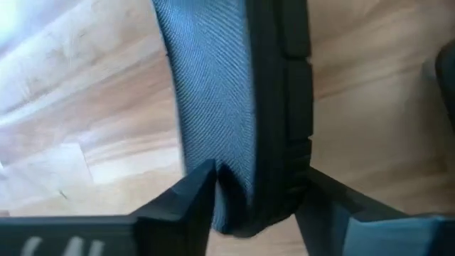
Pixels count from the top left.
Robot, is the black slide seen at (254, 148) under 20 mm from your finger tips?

no

